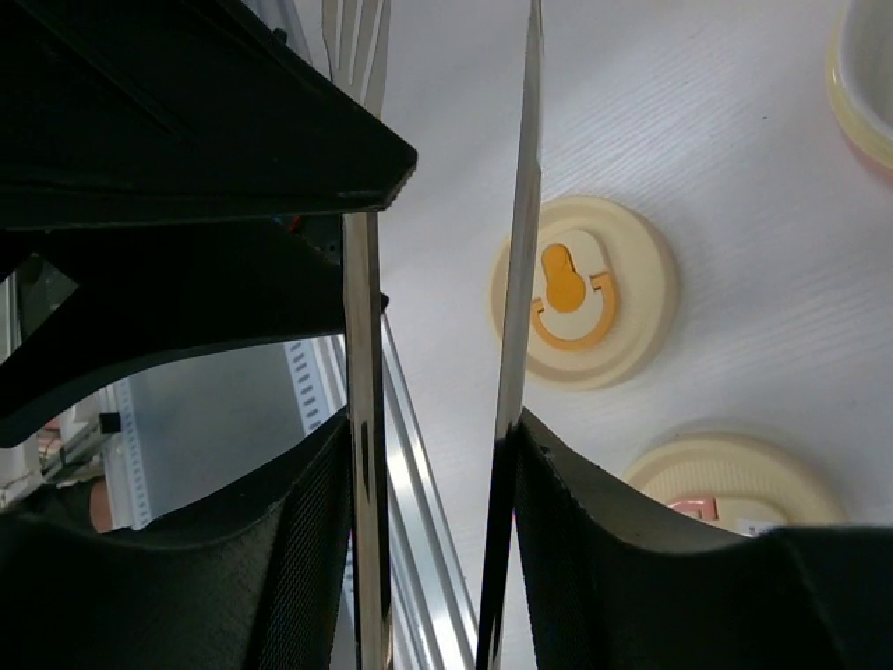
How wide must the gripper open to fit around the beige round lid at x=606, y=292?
roughly 8.3 cm

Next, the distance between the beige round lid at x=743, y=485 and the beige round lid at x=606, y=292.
roughly 12.0 cm

